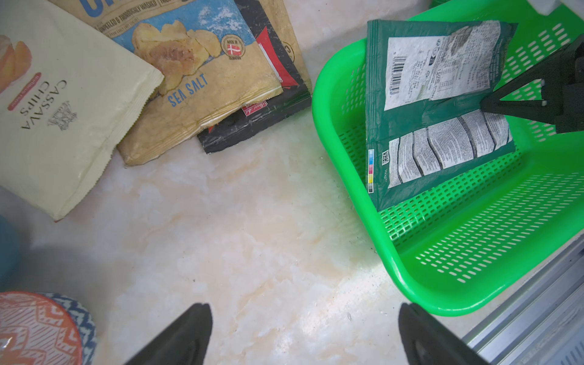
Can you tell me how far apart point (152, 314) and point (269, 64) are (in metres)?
0.313

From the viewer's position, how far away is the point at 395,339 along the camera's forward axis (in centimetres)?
26.8

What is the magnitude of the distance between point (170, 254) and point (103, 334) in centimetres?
10.0

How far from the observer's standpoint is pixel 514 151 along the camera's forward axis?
0.942 ft

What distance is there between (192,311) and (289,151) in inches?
8.61

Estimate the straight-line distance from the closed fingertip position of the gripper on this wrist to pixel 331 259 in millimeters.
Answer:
182

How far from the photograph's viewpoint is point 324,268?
0.875 ft

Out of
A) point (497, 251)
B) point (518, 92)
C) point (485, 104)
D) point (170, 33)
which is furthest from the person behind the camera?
point (518, 92)

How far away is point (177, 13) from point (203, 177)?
18.3cm

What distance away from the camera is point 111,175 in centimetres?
24.6

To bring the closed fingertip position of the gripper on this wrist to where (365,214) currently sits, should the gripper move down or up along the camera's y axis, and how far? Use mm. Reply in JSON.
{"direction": "up", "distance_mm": 32}

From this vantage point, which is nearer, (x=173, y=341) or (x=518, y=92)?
(x=173, y=341)

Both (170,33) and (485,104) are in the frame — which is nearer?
(170,33)

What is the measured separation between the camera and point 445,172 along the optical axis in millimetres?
270

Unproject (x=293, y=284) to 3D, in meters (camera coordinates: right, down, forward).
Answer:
(-0.007, 0.108, 0.259)

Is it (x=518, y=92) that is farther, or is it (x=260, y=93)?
(x=518, y=92)

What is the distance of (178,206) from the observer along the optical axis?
9.92 inches

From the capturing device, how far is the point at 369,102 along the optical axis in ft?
0.712

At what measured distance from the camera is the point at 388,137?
240mm

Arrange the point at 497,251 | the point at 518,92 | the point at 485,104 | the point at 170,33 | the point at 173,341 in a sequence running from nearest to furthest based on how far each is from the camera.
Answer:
the point at 173,341 → the point at 497,251 → the point at 170,33 → the point at 485,104 → the point at 518,92

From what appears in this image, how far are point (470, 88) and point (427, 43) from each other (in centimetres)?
9.7

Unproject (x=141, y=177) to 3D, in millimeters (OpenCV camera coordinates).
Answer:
(-193, -17, 250)

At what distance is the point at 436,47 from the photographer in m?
0.223

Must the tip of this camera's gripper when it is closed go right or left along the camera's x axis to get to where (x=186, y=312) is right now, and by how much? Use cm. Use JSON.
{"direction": "left", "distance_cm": 4.7}

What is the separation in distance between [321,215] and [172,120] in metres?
0.213

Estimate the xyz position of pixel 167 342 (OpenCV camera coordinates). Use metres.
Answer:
(-0.045, 0.047, 0.069)

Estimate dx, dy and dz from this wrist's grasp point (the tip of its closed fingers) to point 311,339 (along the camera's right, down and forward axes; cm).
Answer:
(1.5, 12.0, 16.0)
